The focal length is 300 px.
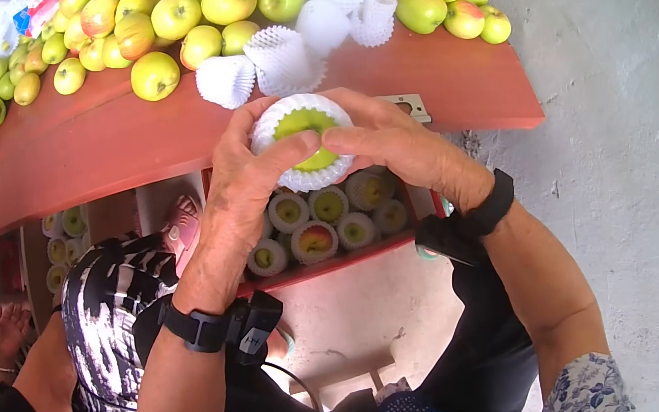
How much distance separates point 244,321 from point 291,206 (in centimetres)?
38.6

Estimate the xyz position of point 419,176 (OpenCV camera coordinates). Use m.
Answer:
(0.073, -0.025, 0.238)

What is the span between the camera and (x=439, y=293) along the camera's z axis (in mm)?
742

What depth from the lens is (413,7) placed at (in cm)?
34.4

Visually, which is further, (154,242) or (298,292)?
(298,292)

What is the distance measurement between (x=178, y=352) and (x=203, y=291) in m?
0.061

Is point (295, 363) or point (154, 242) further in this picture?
point (295, 363)

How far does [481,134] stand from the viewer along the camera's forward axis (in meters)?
0.615

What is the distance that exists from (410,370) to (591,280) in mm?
503

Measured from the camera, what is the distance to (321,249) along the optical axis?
604 mm

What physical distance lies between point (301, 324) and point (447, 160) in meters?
0.600

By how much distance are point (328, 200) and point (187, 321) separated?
18.09 inches

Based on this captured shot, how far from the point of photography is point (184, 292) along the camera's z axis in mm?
207

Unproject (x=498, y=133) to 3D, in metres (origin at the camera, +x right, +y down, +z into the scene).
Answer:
(0.349, -0.157, 0.550)

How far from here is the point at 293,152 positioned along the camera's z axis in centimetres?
21.4

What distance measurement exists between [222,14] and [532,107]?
1.518 feet

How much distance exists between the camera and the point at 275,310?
253mm

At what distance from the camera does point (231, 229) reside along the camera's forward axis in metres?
0.206

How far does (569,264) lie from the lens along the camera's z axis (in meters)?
0.221

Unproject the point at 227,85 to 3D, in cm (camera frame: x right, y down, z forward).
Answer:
(-11.6, -13.7, 31.1)
